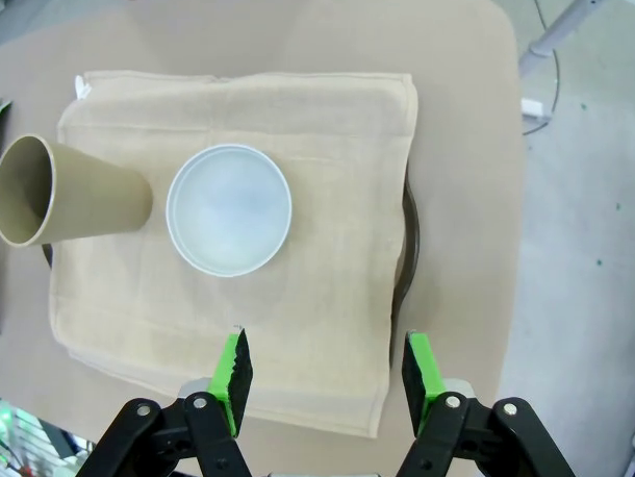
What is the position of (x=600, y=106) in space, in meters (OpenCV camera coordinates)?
(0.956, -0.450, 0.972)

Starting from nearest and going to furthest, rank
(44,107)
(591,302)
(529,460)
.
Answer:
(529,460)
(44,107)
(591,302)

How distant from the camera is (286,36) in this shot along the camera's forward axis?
37.3cm

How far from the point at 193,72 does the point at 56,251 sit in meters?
0.292

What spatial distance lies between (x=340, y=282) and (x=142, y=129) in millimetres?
291

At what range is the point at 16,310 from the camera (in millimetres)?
467

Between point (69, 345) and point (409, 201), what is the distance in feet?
1.537

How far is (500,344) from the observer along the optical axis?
0.338m

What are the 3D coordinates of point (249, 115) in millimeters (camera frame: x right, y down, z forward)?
(-71, -129, 378)

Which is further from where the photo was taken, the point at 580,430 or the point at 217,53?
the point at 580,430

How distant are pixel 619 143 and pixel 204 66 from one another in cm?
129.7

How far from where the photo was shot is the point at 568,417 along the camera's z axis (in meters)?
1.036

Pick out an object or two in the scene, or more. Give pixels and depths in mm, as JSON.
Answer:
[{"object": "white bowl", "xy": [230, 209], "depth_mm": 356}]

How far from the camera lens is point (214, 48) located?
15.32 inches

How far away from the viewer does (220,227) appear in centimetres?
35.5

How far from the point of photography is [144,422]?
0.091 m

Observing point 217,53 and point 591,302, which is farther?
point 591,302

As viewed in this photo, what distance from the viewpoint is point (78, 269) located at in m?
0.424
